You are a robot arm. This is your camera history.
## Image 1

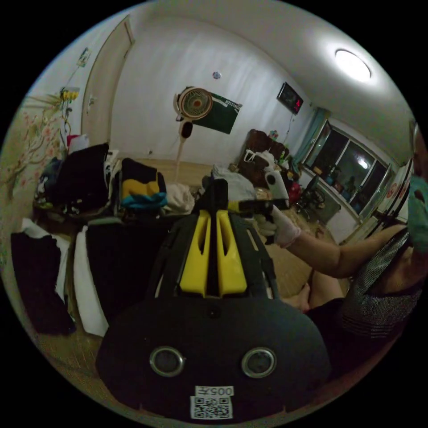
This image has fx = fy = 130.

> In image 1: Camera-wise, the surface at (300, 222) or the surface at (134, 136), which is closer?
the surface at (134, 136)
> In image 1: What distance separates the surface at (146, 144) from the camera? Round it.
approx. 2.1 m
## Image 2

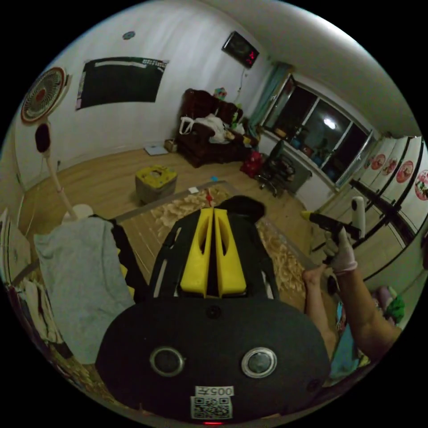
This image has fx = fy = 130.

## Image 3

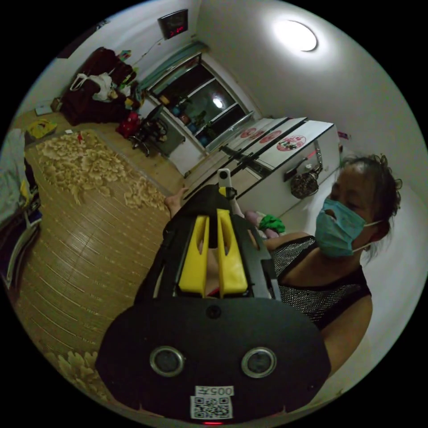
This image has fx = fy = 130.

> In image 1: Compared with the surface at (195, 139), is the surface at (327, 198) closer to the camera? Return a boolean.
false
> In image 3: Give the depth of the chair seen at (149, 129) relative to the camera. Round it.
approx. 2.1 m
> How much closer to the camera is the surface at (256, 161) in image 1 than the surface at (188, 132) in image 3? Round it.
0.5 m
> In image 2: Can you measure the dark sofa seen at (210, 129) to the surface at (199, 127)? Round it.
approx. 0.2 m
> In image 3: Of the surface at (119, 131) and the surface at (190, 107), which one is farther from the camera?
the surface at (190, 107)
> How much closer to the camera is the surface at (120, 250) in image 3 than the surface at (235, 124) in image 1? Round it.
1.9 m
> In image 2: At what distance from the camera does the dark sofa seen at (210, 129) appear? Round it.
approx. 1.7 m
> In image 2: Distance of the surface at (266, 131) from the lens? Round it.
approx. 2.9 m
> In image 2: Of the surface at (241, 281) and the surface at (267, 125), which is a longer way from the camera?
the surface at (267, 125)
